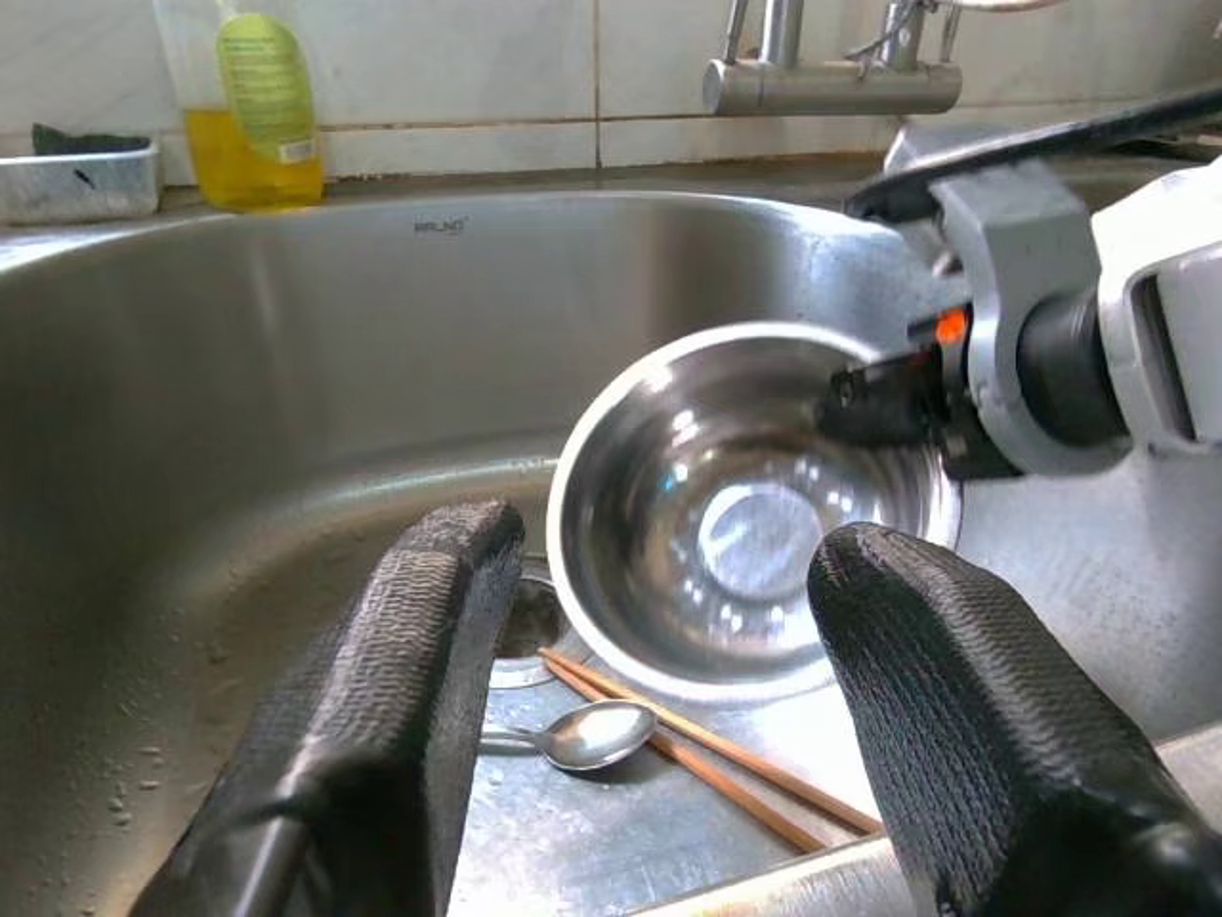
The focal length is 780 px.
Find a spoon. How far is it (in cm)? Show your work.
Position in the image: (592, 732)
Edge pixels: (500, 756), (657, 724)
Apparent size = sqrt((657 - 500)**2 + (756 - 724)**2) = 160 px
Physical size ~ 7.5 cm
Distance = focal length * physical size / apparent size = 780 * 7.5 / 160 = 36.6 cm
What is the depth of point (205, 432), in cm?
42.9
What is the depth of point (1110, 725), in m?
0.060
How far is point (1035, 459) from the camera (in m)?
0.214
